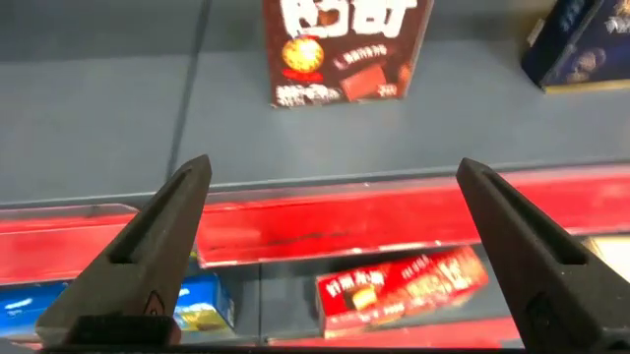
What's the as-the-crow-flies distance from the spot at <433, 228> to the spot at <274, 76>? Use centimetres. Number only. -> 13.1
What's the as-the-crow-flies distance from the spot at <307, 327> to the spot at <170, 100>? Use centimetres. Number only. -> 44.1
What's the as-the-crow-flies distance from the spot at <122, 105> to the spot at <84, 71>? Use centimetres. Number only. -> 5.6
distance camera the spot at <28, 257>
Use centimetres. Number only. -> 18.0
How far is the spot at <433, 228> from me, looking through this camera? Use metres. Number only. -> 0.191
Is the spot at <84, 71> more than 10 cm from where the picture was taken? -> yep
